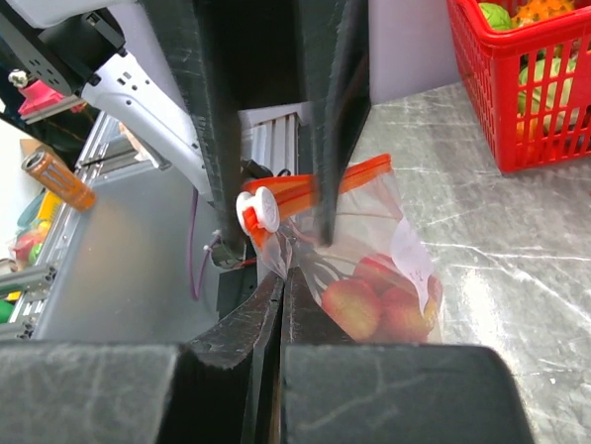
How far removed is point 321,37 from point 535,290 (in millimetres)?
449

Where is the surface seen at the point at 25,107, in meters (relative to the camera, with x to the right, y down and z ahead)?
(-0.893, -0.378, 1.286)

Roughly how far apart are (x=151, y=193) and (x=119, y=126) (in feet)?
1.155

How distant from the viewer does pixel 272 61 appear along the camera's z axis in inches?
6.26

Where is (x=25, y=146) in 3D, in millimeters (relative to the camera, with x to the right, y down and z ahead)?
(-1497, -420, 2156)

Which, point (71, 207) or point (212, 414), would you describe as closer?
point (212, 414)

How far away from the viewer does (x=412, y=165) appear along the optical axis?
62.3 centimetres

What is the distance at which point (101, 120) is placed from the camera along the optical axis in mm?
1108

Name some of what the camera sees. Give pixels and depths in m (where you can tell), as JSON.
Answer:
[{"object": "little white slider", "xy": [257, 211], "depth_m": 0.135}, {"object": "zipper", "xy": [364, 173]}]

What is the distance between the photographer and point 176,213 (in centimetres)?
75.3

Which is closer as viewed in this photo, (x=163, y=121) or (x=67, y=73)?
(x=67, y=73)

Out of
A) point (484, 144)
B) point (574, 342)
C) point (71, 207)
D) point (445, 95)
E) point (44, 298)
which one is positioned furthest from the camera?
point (71, 207)

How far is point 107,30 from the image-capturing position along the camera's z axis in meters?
0.419

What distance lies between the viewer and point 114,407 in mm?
31

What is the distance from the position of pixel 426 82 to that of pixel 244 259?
47.3cm

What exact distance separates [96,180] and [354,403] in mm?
1025

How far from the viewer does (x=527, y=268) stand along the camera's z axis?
1.530 ft

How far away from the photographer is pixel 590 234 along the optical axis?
0.463 meters
